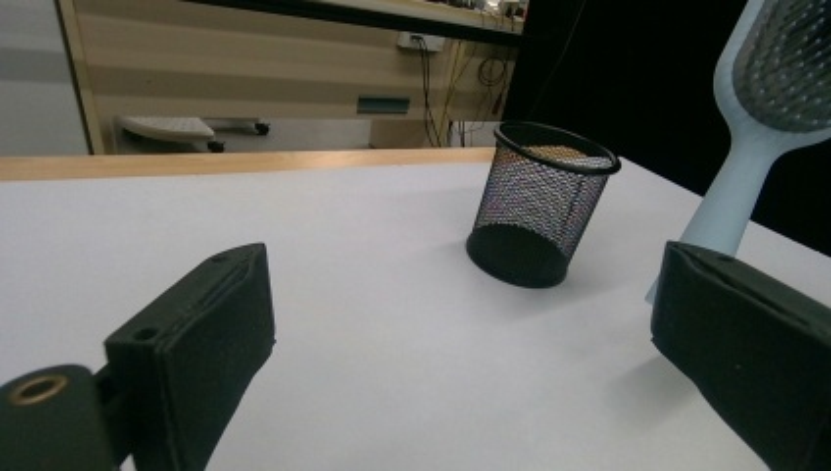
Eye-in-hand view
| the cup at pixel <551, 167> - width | 75 mm |
